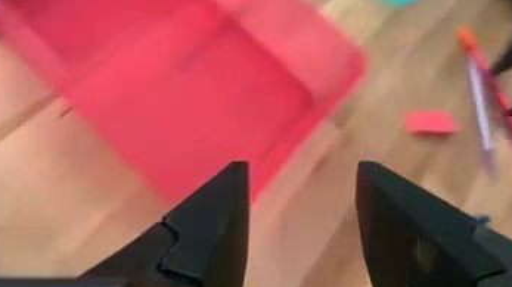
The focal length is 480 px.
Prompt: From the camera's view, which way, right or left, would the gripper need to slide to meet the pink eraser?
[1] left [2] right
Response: [2]

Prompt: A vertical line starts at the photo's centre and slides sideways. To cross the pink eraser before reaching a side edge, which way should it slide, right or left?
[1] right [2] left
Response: [1]

